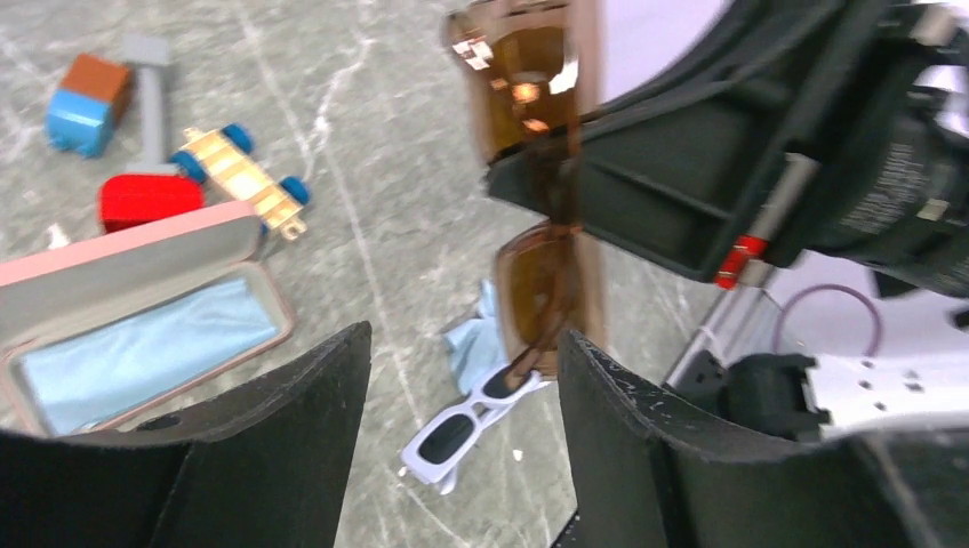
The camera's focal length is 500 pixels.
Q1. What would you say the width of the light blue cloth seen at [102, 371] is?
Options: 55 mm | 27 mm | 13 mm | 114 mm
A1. 55 mm

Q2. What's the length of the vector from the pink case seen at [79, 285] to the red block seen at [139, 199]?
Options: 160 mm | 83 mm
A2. 83 mm

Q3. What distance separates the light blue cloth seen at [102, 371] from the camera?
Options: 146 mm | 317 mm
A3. 317 mm

